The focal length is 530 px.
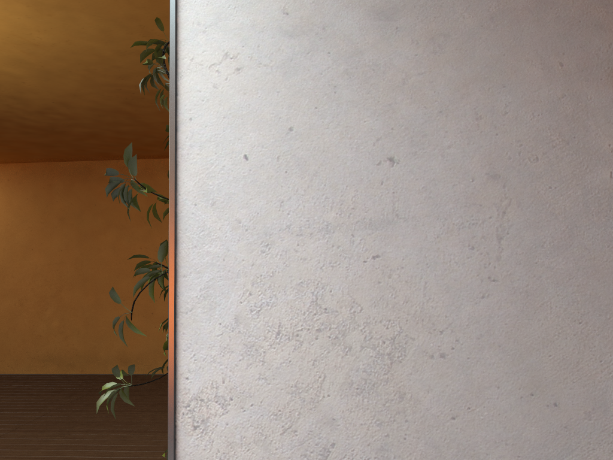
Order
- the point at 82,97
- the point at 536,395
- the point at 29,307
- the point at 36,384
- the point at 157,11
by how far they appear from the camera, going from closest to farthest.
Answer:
the point at 536,395, the point at 157,11, the point at 82,97, the point at 36,384, the point at 29,307

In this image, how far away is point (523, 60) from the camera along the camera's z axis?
1542mm

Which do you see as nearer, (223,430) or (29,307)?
(223,430)

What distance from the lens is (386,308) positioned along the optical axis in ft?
5.00

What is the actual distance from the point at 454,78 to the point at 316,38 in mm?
424

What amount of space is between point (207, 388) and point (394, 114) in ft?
3.18

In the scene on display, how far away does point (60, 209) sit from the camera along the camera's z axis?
7.59 metres

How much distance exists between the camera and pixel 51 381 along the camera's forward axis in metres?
6.83

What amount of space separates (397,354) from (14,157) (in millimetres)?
7352

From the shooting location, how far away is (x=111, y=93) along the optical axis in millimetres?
4732

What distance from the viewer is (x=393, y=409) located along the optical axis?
1501 millimetres

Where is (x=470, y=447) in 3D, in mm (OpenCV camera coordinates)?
(457, 604, 1477)

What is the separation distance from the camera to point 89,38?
3.61 m

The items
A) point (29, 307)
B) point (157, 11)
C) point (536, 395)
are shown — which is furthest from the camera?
point (29, 307)

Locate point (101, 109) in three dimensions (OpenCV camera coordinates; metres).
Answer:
(-2.02, -1.18, 5.22)

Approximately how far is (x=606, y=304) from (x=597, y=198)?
0.97ft

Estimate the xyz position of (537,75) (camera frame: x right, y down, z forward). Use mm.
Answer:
(668, -448, 1536)

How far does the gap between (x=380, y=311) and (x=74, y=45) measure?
10.7 feet

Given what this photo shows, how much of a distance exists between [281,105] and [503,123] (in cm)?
65

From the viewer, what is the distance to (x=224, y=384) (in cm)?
154

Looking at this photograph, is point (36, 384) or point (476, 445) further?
point (36, 384)

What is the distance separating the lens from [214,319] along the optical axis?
5.11 feet
